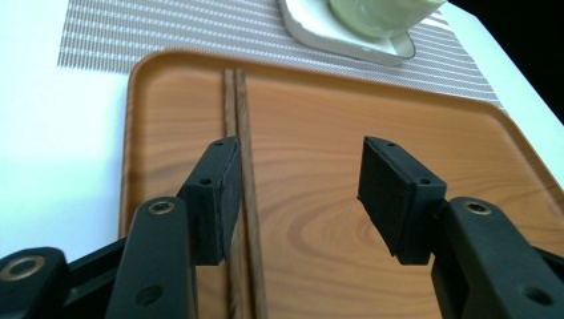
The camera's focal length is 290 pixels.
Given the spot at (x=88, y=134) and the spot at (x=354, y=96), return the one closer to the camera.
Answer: the spot at (x=88, y=134)
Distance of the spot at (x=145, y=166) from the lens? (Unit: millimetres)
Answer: 140 mm
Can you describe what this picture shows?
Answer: A black gripper is held over a brown wood-grain tray with two thin brown sticks lying on it, and behind it a pale green cup sits on a white dish on a grey striped mat.
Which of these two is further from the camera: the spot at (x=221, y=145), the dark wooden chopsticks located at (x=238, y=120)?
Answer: the dark wooden chopsticks located at (x=238, y=120)
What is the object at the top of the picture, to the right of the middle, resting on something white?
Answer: It is a pale green cup or bowl.
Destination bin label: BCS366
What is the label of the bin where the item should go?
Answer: The item should go in the bin labelled BCS366.
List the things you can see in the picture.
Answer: tray, two thin sticks, green cup, white dish, grey mat, black gripper
